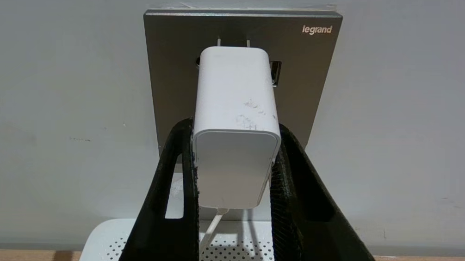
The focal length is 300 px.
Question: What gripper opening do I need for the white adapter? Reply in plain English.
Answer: The real width of the white adapter is roughly 1 in.

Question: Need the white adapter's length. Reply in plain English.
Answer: The longest side of the white adapter is approximately 3 in.

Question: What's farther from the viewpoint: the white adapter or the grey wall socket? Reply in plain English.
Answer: Seen from the camera, of the white adapter and the grey wall socket the further one is the grey wall socket.

